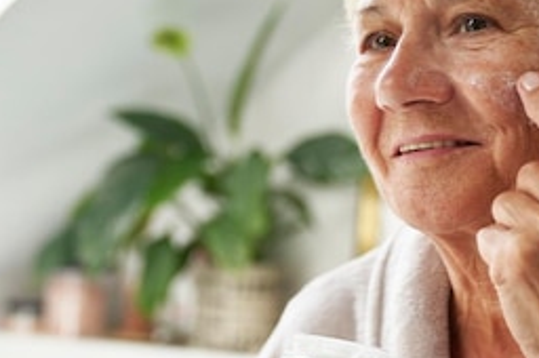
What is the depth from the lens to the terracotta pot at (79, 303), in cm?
277.0
